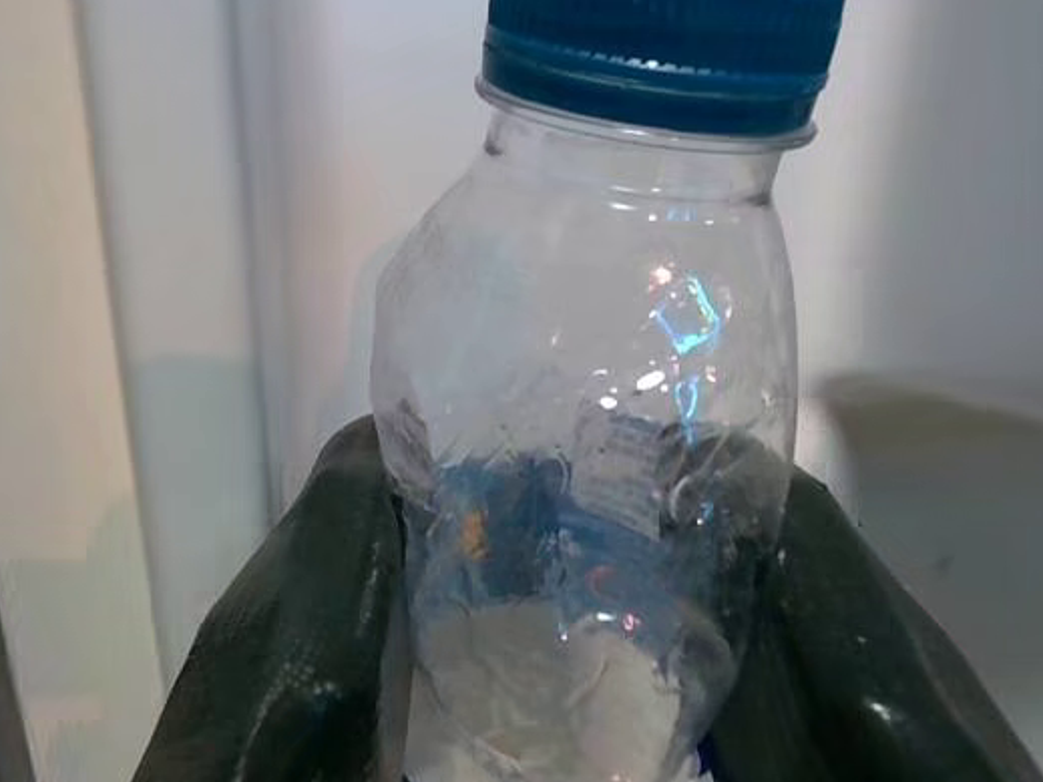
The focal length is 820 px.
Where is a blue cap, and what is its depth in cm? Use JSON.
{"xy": [664, 9], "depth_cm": 6.1}
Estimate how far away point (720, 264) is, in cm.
7.4
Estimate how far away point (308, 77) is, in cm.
11.6
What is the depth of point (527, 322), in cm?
7.6
